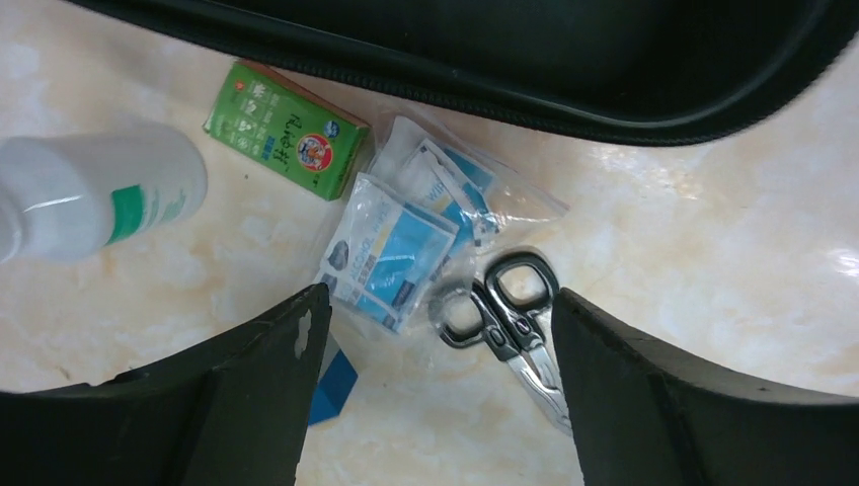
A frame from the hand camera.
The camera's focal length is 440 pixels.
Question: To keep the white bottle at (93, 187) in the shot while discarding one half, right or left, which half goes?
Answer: right

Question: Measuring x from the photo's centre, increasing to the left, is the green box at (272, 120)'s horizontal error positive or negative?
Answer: positive

